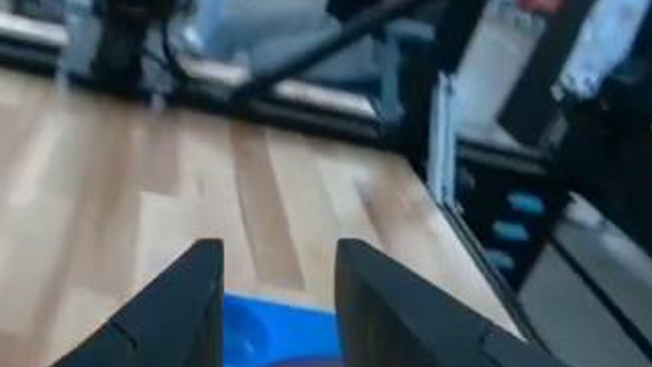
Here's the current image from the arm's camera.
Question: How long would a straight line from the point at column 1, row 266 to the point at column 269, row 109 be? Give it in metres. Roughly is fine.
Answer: 0.41 metres

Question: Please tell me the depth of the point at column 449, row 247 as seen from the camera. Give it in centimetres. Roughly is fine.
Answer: 66 centimetres

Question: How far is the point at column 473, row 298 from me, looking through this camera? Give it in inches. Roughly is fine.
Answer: 23 inches

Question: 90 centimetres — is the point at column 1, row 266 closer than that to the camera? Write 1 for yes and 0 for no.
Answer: 1

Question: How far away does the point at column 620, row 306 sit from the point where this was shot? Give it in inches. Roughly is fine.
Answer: 102 inches

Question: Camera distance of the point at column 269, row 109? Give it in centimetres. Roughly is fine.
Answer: 77 centimetres

